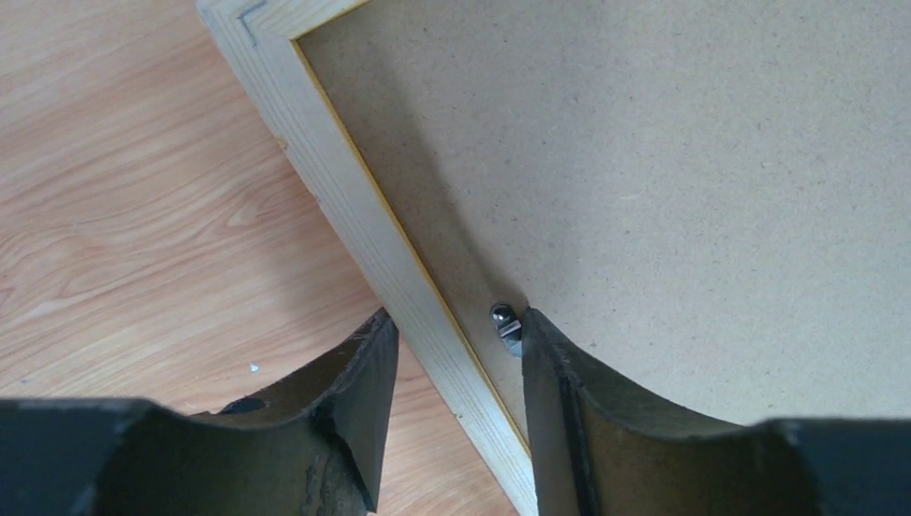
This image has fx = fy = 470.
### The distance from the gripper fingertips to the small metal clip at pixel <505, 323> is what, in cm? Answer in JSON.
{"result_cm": 1.7}

